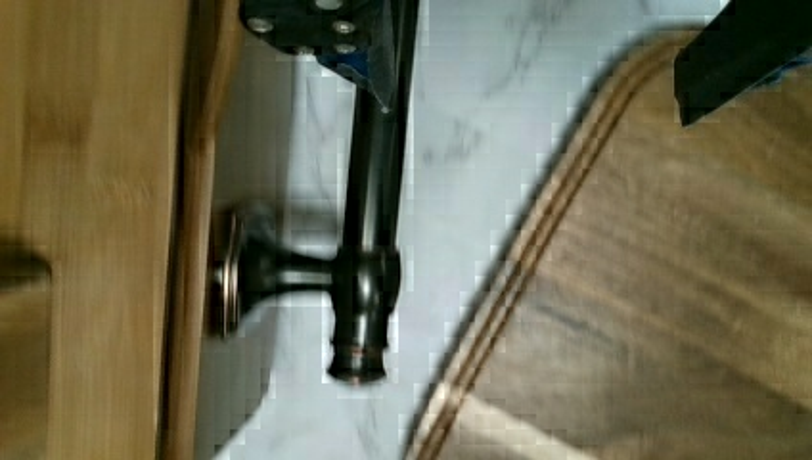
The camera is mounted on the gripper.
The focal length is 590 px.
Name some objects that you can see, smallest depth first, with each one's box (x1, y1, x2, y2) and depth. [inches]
black metal handle: [213, 0, 417, 383], 8.4 in
wooden cutting board: [408, 33, 812, 460], 11.4 in

